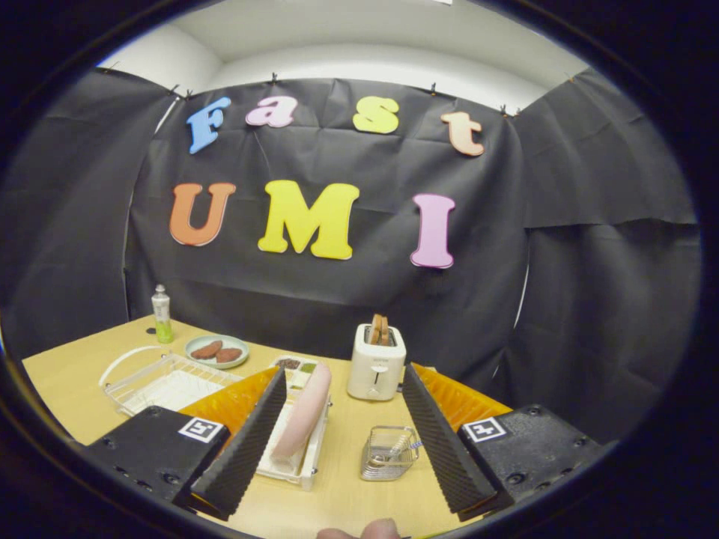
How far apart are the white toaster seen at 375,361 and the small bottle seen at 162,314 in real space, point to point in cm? 65.1
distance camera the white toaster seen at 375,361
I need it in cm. 51.1
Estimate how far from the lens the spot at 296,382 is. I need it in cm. 53.9
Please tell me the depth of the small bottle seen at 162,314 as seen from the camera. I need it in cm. 54.4
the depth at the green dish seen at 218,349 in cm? 60.8
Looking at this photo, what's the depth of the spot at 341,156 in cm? 83.7
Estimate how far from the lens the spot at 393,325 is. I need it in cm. 87.0
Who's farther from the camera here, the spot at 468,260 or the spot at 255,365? spot at 468,260
